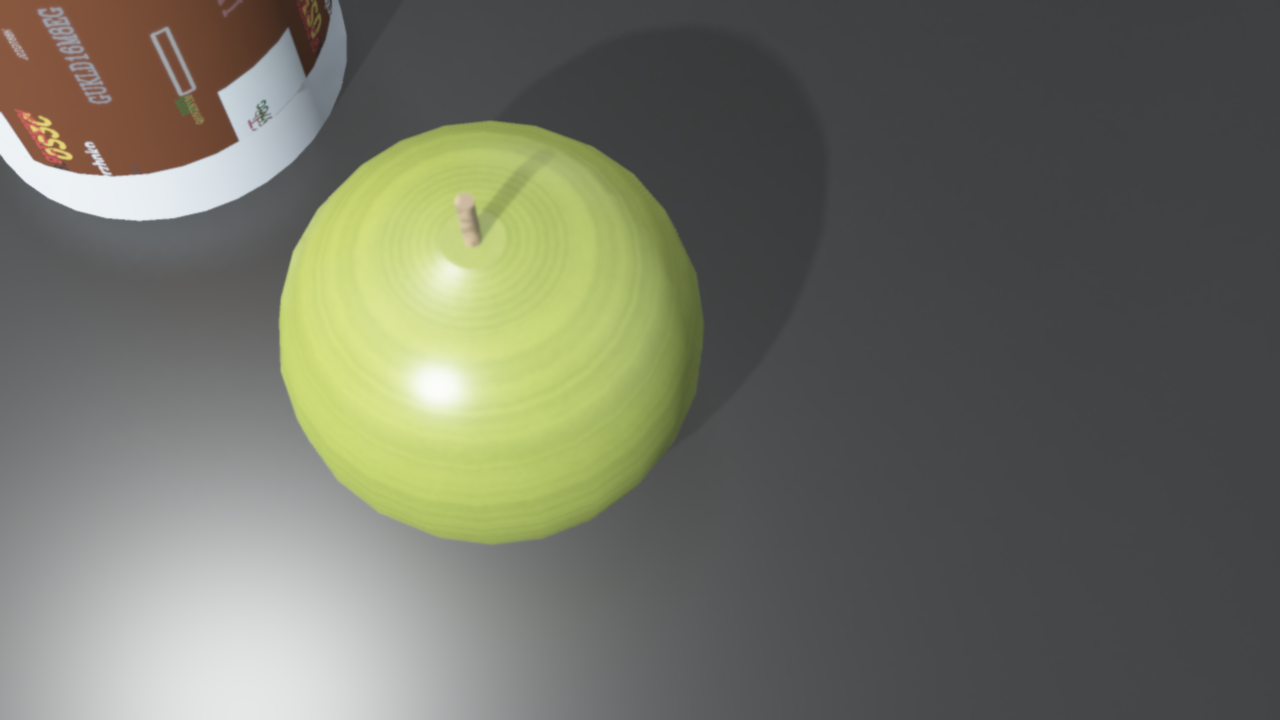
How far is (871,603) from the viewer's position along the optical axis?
9.98 inches

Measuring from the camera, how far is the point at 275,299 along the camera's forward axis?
0.277 metres

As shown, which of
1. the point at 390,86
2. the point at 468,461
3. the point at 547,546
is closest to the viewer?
the point at 468,461

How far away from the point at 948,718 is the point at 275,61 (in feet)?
0.495

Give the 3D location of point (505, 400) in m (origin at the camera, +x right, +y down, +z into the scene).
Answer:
(-0.018, 0.005, 0.213)

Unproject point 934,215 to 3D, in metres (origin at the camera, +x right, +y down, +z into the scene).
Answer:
(0.052, -0.025, 0.282)

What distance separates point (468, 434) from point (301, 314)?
0.100 ft

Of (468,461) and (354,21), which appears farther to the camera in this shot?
(354,21)

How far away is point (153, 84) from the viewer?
0.821ft

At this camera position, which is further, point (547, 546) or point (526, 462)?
point (547, 546)

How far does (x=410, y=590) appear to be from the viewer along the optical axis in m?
0.255

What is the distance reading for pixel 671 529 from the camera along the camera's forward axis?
10.20 inches

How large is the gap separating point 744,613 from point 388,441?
68 mm

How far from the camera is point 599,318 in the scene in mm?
216

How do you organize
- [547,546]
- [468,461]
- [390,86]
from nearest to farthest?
[468,461] < [547,546] < [390,86]

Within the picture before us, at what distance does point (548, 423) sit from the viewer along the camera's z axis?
0.215 metres

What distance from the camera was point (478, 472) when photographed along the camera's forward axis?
21.7 cm

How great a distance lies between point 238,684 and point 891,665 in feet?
0.332

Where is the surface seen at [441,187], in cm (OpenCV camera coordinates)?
(-2.7, -2.4, 22.0)

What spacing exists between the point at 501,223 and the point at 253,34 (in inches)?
2.66

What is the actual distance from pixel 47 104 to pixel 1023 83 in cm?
16.8

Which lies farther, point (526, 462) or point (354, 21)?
point (354, 21)

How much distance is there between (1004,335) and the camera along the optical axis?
273 millimetres
